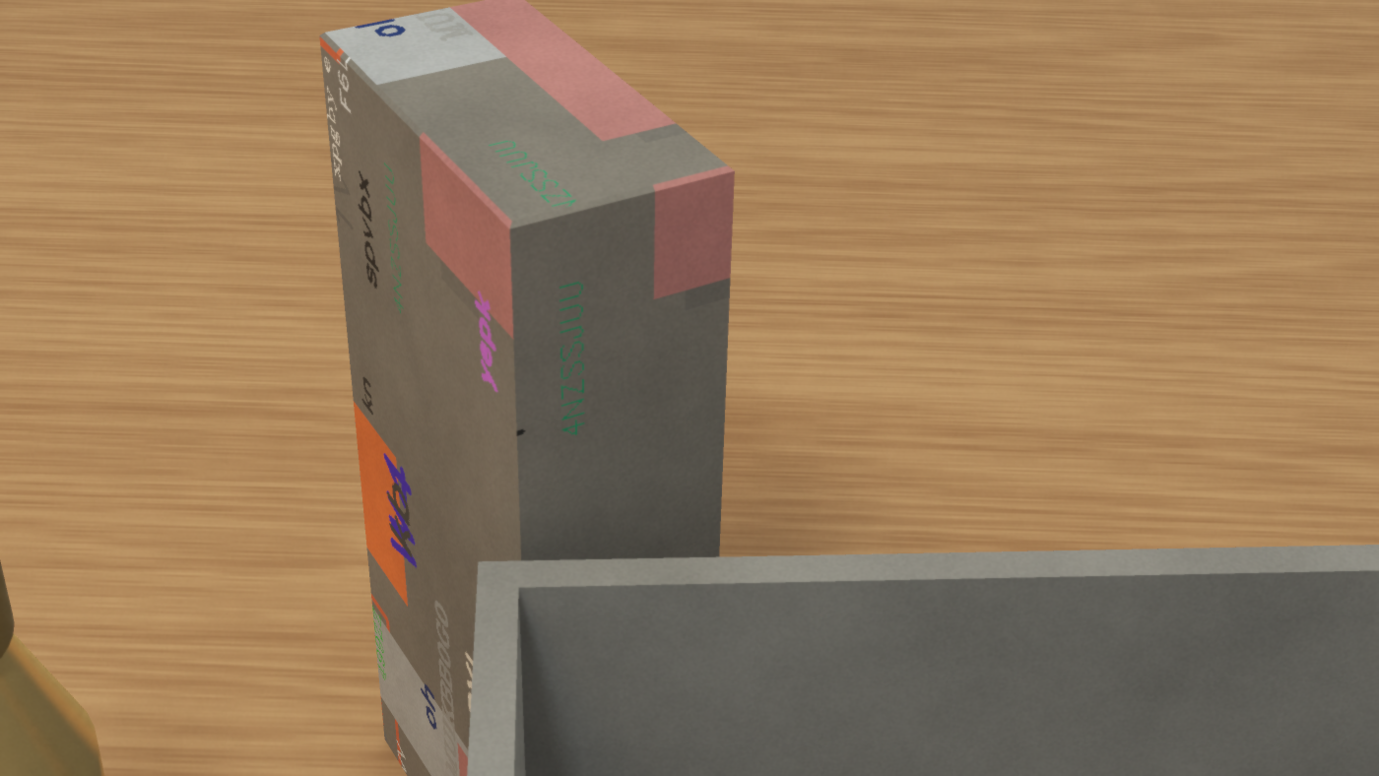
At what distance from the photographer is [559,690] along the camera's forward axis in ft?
1.101

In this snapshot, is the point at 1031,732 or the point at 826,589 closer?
the point at 826,589

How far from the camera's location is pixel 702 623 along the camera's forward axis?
329mm

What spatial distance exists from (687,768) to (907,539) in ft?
0.621

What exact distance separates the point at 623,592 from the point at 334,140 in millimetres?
107

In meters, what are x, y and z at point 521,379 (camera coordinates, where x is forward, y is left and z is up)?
(0.317, 0.027, 0.001)

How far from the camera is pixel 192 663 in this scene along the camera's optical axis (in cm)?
47.9

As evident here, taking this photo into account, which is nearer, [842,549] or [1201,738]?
[1201,738]

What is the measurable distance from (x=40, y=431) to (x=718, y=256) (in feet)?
0.993

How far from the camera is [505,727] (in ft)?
0.968

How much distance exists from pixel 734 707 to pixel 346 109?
5.07 inches

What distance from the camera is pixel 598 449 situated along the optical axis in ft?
1.094

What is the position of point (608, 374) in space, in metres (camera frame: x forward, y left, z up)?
(0.326, 0.014, 0.002)

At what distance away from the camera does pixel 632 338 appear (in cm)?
32.4

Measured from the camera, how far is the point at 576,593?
0.323 meters

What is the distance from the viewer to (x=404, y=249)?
34.7 centimetres

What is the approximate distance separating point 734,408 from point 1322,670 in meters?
0.255

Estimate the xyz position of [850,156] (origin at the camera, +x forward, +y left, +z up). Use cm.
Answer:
(70.8, -5.9, 8.4)

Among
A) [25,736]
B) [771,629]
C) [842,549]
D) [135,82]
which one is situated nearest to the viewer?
[25,736]

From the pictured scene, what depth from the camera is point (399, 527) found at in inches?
15.69

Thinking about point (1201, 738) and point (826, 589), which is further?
point (1201, 738)

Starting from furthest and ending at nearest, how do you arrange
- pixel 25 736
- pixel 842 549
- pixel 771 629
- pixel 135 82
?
1. pixel 135 82
2. pixel 842 549
3. pixel 771 629
4. pixel 25 736

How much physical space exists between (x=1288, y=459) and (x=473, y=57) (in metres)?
0.309
